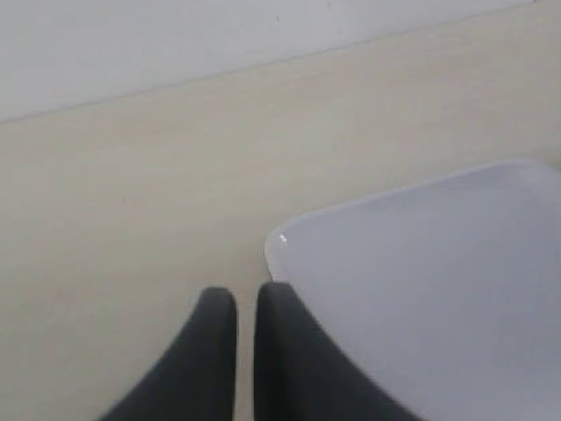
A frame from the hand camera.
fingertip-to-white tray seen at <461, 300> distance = 10.9 in
